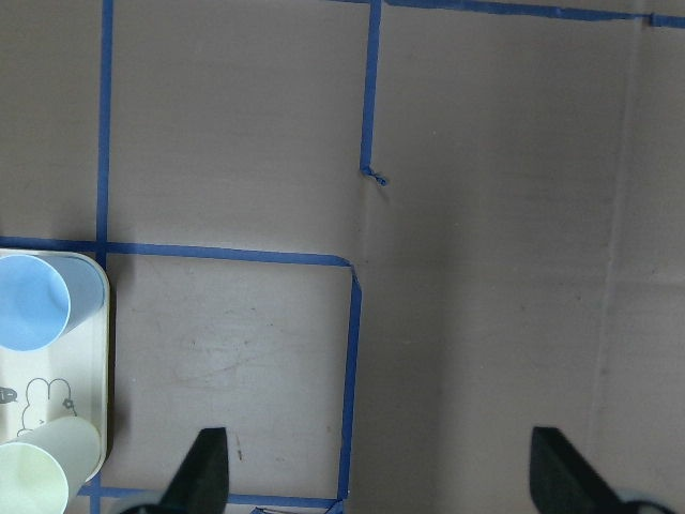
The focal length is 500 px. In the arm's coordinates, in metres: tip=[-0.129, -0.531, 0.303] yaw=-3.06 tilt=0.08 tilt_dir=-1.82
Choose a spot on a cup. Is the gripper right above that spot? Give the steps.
Cup: at (50, 293)
Spot straight below the gripper: (352, 308)
Error right in the picture ≈ -0.281 m
Error up in the picture ≈ 0.019 m
Picture right, in the arm's axes = (cos(yaw), sin(yaw)) = (cos(-3.06), sin(-3.06)) = (-0.997, -0.082)
Picture up, in the arm's axes = (-sin(yaw), cos(yaw)) = (0.082, -0.997)
Move = error right × picture right + error up × picture up = -0.281 × (-0.997, -0.082) + 0.019 × (0.082, -0.997) = (0.282, 0.004) m
New position = tip + move = (-0.129, -0.531) + (0.282, 0.004) = (0.153, -0.527) m
Distance to move = √(0.282² + 0.004²) = 0.282 m
Lined up (within 0.02 m)? 0.282 ≥ 0.02, so no
